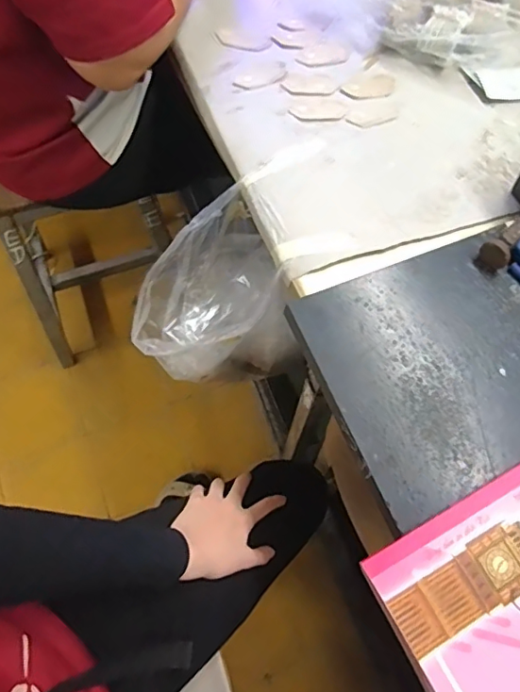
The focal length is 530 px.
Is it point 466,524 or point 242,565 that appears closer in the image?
point 466,524

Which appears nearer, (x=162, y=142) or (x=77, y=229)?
(x=162, y=142)

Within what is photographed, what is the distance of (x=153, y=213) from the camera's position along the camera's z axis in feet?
3.169

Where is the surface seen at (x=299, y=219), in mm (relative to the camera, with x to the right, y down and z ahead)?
(43, -135, 564)

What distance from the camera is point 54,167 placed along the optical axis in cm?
71.3

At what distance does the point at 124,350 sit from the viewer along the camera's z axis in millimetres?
1238

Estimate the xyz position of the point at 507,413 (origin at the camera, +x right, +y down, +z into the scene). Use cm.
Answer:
(22.2, 6.0, 46.6)

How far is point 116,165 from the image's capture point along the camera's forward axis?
751 mm

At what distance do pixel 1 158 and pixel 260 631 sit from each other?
925 millimetres

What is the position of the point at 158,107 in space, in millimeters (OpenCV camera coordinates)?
(-138, -324, 727)

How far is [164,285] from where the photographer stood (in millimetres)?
644

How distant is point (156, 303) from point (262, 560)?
12.76 inches

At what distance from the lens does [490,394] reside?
472 mm

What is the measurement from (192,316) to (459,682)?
456mm

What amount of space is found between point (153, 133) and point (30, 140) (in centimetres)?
15.9

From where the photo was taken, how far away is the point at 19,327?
128.1 cm

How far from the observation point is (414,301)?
504mm

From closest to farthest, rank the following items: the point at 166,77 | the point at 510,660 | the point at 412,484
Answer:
the point at 510,660 → the point at 412,484 → the point at 166,77

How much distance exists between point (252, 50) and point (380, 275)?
1.185 ft

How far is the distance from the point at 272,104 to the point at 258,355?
1.029ft

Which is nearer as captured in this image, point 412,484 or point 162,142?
point 412,484

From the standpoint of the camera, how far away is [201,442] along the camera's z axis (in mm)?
1184

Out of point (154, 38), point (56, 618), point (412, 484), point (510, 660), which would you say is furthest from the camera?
point (154, 38)
